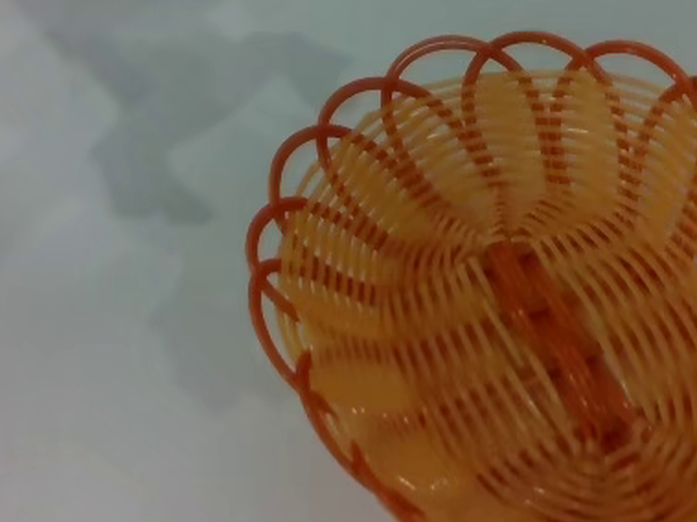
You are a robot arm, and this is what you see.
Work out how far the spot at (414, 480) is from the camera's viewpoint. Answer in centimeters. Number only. 22.5
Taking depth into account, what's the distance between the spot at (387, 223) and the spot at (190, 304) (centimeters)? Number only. 5.8
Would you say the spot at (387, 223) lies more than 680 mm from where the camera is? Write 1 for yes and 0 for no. 0
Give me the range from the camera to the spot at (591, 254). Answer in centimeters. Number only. 25.6
